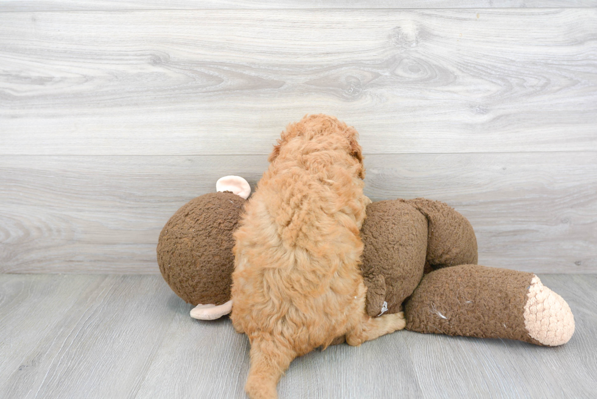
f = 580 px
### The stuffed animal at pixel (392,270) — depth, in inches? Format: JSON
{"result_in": 29.9}

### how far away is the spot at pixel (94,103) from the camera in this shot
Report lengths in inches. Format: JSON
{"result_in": 35.8}

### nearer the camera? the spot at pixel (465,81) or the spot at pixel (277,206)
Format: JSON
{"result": "spot at pixel (277,206)"}

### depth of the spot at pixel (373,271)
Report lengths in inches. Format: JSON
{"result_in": 29.9}

